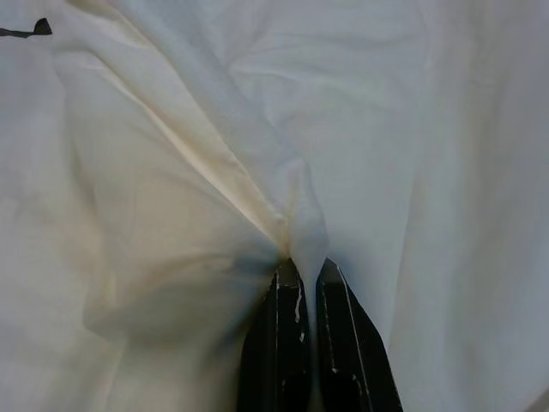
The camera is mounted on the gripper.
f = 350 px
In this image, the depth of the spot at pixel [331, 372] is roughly 6.7 cm.
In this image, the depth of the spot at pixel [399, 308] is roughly 10.5 cm.
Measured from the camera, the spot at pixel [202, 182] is 10.2 cm away.
